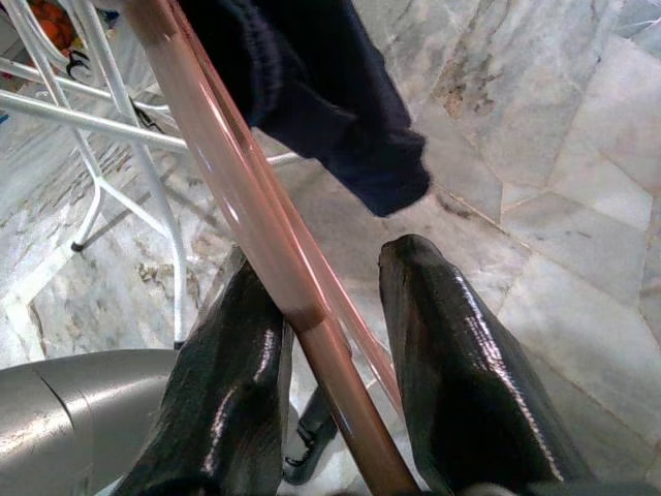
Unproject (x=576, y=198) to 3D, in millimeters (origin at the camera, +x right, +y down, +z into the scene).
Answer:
(473, -87, 795)

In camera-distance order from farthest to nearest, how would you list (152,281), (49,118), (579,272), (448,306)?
(152,281), (579,272), (49,118), (448,306)

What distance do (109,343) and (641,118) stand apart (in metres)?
1.289

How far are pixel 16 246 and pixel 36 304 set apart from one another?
11.04 inches

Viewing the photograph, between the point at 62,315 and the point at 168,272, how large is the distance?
0.355m

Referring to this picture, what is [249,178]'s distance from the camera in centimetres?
6.8

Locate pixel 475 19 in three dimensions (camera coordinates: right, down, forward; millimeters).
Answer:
(365, -568, 1043)

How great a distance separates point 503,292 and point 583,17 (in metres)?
0.682

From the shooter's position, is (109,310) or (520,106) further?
(109,310)

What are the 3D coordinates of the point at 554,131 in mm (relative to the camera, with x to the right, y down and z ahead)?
(466, -234, 863)

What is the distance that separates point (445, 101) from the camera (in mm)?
978

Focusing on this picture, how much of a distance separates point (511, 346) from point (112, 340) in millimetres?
1158

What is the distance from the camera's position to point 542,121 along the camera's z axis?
2.881 feet

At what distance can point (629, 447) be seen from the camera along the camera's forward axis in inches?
25.01

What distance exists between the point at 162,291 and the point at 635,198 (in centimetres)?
104.6

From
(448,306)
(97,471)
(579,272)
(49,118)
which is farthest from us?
(579,272)

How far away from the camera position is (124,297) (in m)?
1.086

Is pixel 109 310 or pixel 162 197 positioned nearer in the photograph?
pixel 162 197

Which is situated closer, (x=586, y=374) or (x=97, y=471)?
(x=97, y=471)

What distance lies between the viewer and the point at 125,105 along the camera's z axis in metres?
0.692

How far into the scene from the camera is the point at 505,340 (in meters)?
0.064

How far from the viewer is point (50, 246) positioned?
128.0 cm

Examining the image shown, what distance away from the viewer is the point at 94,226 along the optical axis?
4.065ft
